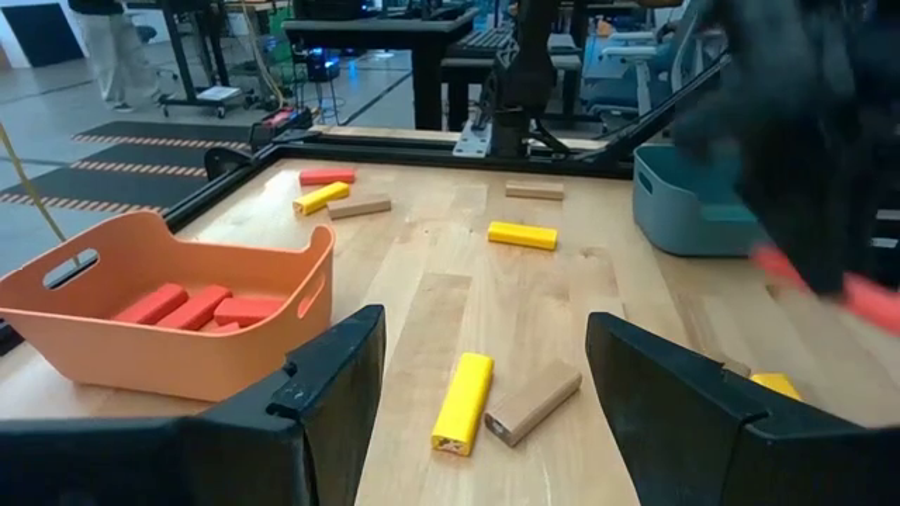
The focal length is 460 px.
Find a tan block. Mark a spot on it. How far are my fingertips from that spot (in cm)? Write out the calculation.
Where the fingertips would meet: pixel (496, 337), depth ≈ 11.0 cm
Tan block: pixel (533, 402), depth ≈ 30.2 cm
Ahead = object depth − fingertip depth = 30.2 − 11.0 = 19.2 cm
Right of the fingertips ≈ 4.3 cm
Down from the fingertips ≈ 7.7 cm
Total distance = √(ahead² + right² + down²) = √(19.2² + 4.3² + 7.7²) = 21.1 cm
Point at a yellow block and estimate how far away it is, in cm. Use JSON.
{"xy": [463, 401], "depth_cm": 30.3}
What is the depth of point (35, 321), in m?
0.277
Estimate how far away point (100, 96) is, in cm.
442.1
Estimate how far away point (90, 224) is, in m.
2.280
